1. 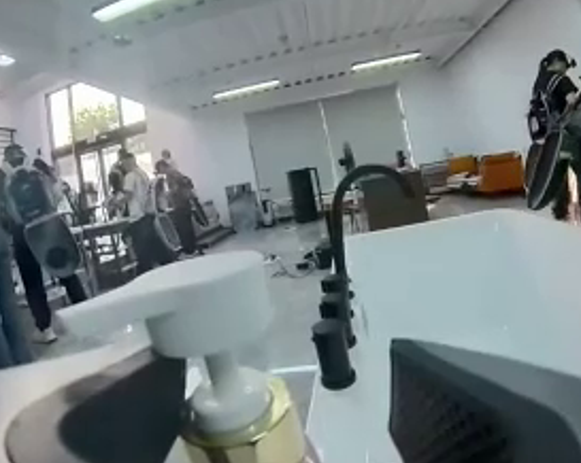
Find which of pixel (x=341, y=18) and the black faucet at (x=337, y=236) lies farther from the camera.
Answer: pixel (x=341, y=18)
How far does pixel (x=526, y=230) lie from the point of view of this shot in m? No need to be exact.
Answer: 1.0 meters
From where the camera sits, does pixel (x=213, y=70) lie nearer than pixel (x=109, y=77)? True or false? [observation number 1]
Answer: false
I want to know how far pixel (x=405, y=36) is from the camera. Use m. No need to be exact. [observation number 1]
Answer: 4.5 meters
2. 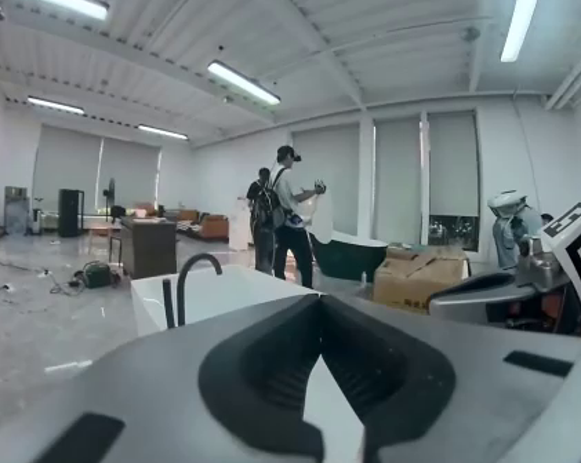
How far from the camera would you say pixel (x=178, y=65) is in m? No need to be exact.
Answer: 2.4 meters
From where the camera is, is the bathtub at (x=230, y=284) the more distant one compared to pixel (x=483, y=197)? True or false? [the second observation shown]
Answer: false
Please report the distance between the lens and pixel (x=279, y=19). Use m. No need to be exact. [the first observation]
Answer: 3.6 meters
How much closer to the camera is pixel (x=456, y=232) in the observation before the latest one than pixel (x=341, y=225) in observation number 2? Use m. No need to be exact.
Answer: 2.7 meters
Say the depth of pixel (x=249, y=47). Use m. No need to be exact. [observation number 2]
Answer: 2.0 meters
